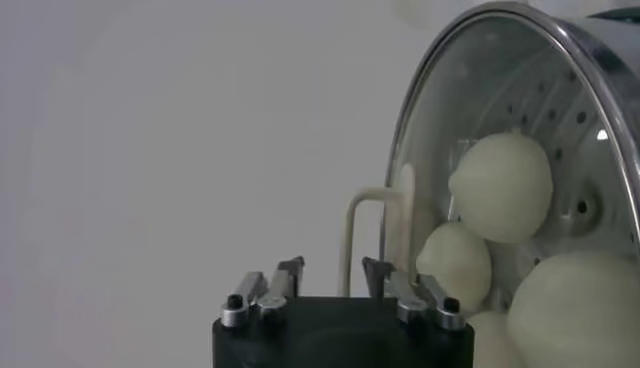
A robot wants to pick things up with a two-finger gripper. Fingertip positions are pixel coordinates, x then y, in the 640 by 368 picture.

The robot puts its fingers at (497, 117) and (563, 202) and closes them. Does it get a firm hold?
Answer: No

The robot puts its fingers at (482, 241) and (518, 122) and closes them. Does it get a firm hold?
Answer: Yes

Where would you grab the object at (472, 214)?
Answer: [[485, 243], [524, 128]]

